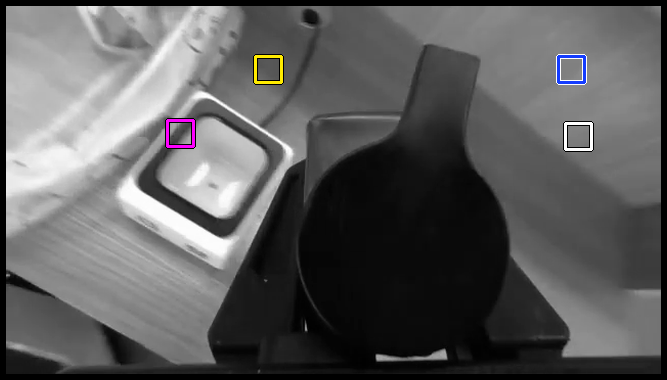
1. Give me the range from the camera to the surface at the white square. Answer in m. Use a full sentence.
The camera sees the surface at the white square at a depth of 0.479 m.
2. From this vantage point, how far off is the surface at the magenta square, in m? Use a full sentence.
Along the camera's viewing axis, the surface at the magenta square is 0.265 m out.
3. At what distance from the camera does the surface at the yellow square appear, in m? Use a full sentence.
From where the picture was taken, the surface at the yellow square is about 0.379 m away.
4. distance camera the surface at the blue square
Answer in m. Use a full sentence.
From the look of it, the surface at the blue square is 0.410 m from the camera.
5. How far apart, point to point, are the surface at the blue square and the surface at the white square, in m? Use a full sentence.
Between the surface at the blue square and the surface at the white square, the distance is 0.117 m.
